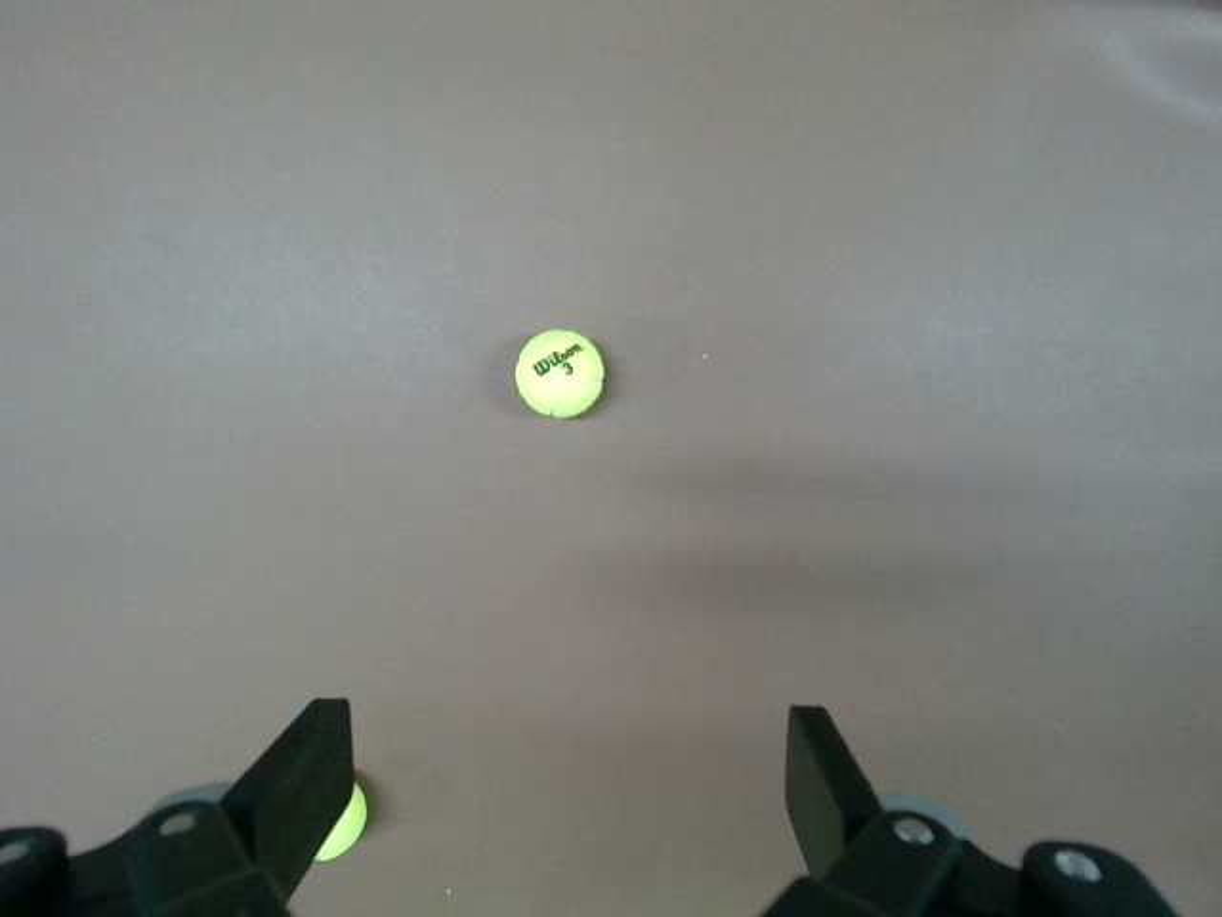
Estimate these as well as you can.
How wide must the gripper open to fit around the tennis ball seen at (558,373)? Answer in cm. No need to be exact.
7
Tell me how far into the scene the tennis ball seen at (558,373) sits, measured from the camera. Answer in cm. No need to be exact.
56
